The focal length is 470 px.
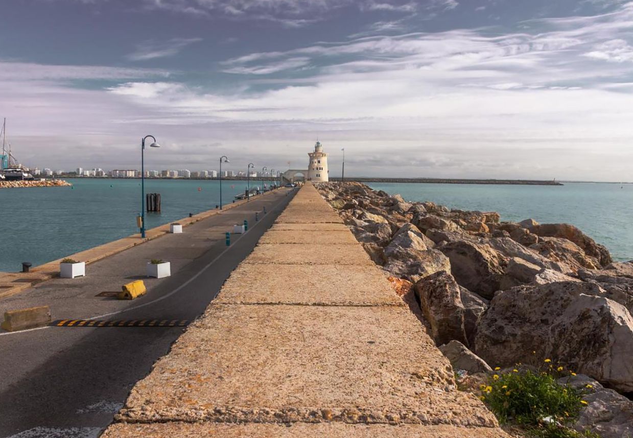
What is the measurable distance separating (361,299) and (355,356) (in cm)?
202

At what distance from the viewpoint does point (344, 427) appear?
3529 millimetres

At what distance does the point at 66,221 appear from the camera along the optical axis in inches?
2414

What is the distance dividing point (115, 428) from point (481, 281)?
12370 mm

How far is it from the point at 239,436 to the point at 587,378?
15.7 feet

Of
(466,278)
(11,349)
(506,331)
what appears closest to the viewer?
(506,331)

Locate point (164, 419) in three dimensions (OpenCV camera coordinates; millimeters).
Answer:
(-1155, 1527, 3575)

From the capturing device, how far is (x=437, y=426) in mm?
3574

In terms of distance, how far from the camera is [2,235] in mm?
47885

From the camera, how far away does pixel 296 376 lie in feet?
14.0

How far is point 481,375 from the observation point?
6108 millimetres

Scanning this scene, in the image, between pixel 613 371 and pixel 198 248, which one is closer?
pixel 613 371

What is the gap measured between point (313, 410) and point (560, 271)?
15.3 m

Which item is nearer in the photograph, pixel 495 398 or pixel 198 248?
pixel 495 398

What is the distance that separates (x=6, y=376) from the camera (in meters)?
8.21

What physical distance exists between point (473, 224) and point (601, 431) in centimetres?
2669

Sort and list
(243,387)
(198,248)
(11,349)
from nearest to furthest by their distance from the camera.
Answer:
(243,387) → (11,349) → (198,248)

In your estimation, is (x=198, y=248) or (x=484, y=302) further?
(x=198, y=248)

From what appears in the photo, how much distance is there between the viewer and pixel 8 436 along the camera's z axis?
628cm

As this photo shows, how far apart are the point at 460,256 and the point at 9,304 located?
13.4 meters

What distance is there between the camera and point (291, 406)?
3755 mm

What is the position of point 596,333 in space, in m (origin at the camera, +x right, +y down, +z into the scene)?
(3.97, 1.63, 6.72)

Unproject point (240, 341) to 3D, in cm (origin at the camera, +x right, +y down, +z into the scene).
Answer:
(-82, 133, 509)
